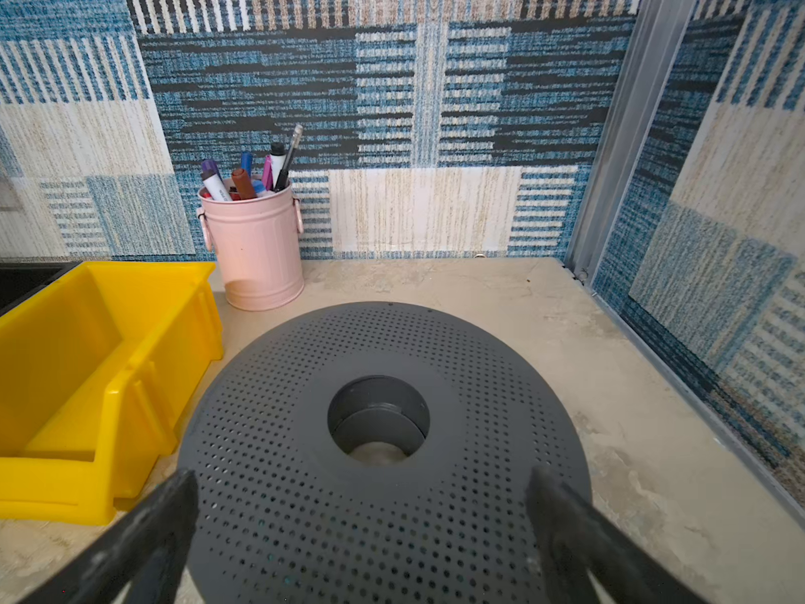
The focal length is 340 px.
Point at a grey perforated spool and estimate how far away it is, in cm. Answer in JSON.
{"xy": [319, 527], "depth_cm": 15.0}
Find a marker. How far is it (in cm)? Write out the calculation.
Location: (299, 129)
Edges: (278, 191), (301, 125)
Apparent size = sqrt((301 - 278)^2 + (191 - 125)^2) = 70 px
Real size: about 6.4 cm
Depth = focal length * real size / apparent size = 340 * 6.4 / 70 = 31.1 cm
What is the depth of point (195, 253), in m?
0.522
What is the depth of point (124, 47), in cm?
39.7
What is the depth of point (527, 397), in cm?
19.9
